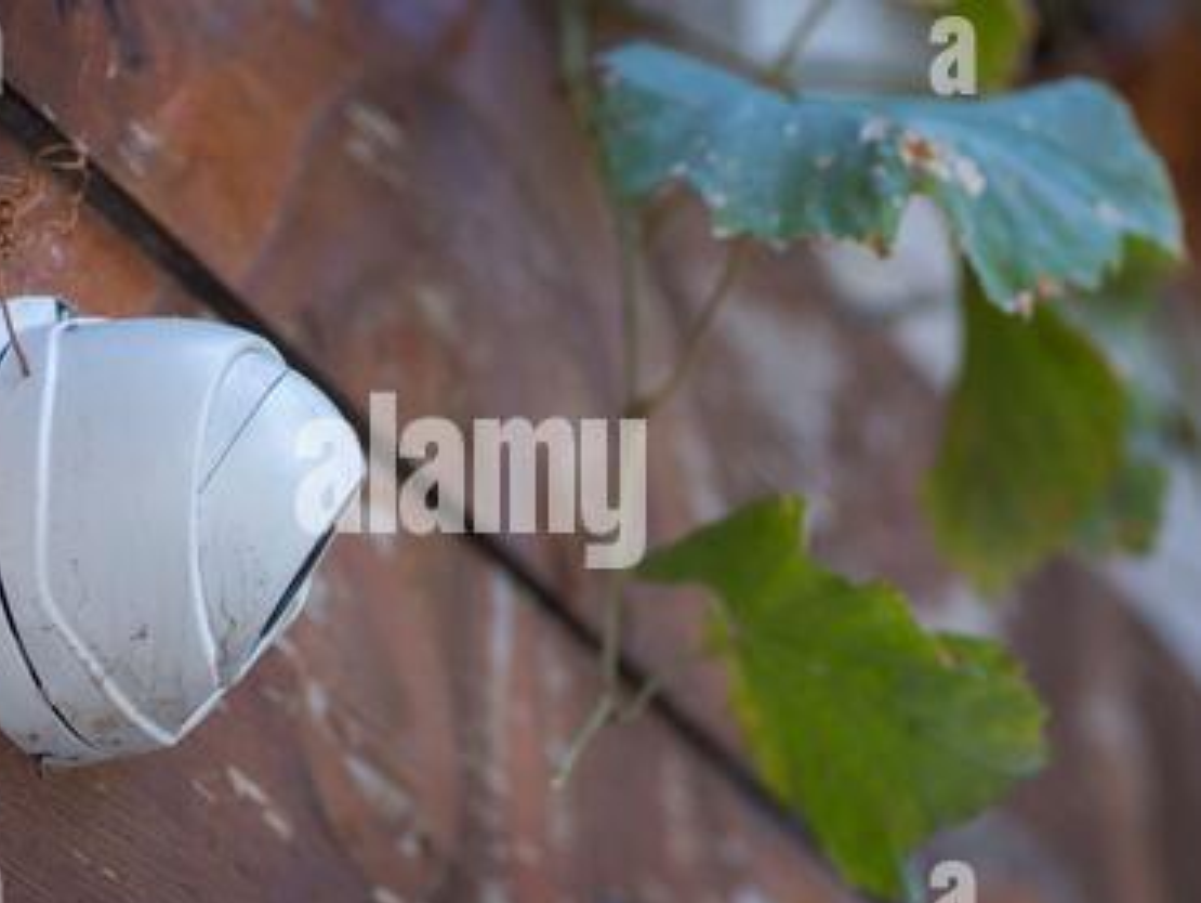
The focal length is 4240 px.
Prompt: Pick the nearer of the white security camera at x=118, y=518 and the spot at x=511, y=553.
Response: The white security camera at x=118, y=518

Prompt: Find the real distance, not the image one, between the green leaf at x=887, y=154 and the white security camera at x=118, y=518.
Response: ~24.3cm

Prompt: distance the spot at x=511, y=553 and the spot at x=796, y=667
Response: ~8.8cm

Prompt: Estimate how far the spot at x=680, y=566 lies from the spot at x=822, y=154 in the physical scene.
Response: ~11.6cm

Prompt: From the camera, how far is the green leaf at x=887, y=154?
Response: ~103.3cm

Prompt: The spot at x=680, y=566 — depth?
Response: ~108.6cm

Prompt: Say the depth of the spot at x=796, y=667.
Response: ~108.2cm

